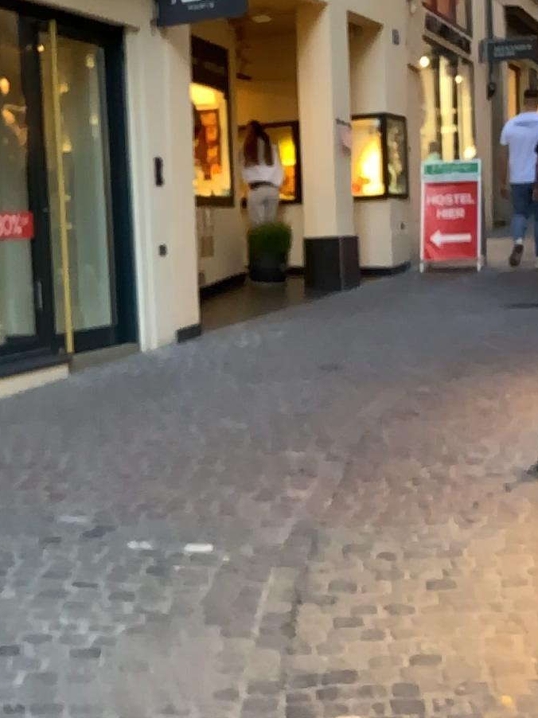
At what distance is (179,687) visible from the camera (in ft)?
10.8

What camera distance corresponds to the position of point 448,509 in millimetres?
4799

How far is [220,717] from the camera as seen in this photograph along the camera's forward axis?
3130mm

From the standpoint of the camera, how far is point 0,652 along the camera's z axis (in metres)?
3.52

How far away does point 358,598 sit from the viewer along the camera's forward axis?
3921 millimetres

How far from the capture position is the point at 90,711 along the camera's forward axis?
10.4ft

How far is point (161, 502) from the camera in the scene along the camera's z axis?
16.4ft

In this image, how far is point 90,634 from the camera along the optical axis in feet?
12.0
